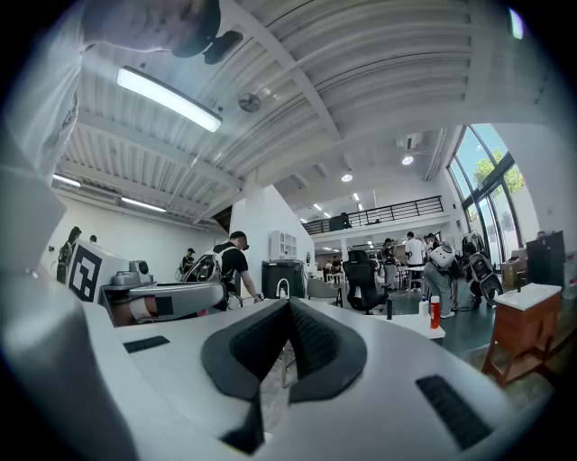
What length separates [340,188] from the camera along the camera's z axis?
23.193ft

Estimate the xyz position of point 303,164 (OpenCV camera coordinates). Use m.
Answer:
(0.191, -0.909, 1.743)

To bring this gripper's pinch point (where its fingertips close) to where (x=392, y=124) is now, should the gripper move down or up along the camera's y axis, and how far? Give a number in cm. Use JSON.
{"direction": "up", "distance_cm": 119.9}

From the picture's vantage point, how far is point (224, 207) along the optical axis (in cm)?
300.0

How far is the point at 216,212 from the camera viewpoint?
10.581 ft

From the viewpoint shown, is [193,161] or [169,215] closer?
[193,161]

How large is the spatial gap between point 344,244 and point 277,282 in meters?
5.442

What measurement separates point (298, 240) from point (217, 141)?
368.1 cm

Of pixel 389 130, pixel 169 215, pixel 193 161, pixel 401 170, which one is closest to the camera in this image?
pixel 389 130

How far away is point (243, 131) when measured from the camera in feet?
4.700

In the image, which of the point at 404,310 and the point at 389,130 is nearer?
the point at 389,130

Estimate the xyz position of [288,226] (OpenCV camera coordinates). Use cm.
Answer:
(-4.1, -13.0, 419.5)

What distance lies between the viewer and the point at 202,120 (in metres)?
0.984

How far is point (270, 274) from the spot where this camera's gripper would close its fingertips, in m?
1.914

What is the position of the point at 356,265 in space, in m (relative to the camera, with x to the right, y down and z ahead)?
(0.911, 0.470, 1.705)

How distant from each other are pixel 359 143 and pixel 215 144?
1875 mm

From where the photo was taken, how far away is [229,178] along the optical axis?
2219mm

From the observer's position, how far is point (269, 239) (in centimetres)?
341.6

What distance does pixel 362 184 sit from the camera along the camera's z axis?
641.6 cm

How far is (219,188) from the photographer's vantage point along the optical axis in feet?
8.659

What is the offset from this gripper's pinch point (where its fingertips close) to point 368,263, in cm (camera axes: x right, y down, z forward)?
(101.9, 36.8, 147.1)

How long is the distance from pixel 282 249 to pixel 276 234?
425 millimetres

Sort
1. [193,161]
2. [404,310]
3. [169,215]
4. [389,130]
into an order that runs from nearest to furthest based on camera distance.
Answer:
[389,130], [193,161], [404,310], [169,215]

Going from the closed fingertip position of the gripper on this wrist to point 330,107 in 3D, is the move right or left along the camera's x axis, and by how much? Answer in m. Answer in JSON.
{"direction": "right", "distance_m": 0.449}

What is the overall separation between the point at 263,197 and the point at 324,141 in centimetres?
130.1

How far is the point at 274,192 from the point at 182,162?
2.601 meters
